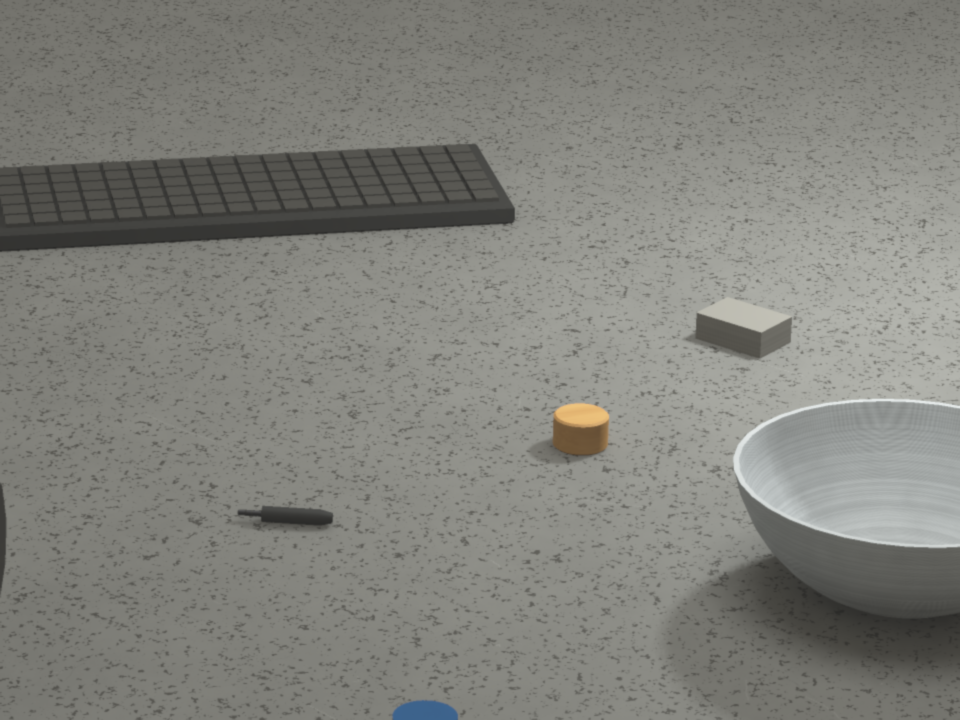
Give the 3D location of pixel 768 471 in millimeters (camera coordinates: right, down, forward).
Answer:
(161, 62, 1993)

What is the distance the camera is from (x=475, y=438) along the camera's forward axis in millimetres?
2138

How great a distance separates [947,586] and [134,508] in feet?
1.554

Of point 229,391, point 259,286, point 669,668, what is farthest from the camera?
point 259,286

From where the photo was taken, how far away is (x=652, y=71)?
9.118ft

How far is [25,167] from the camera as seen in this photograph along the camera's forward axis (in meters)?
2.504

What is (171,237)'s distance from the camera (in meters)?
2.420

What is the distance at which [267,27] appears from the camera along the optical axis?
2862 millimetres

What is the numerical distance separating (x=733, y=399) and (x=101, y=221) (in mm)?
481

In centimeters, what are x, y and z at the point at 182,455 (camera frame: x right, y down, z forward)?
(-17.6, 5.6, 210.7)

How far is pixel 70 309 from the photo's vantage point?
2.311 metres

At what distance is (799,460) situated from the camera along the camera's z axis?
6.604 ft

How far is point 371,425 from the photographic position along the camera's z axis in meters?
2.152

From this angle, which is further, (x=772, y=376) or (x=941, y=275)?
(x=941, y=275)

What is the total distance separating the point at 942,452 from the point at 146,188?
68.6 centimetres

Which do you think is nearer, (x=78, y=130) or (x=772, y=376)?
(x=772, y=376)

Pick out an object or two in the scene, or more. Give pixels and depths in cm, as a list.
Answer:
- keyboard (248, 197): 246.6 cm
- cylinder (580, 429): 211.0 cm

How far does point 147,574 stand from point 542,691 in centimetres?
25.0
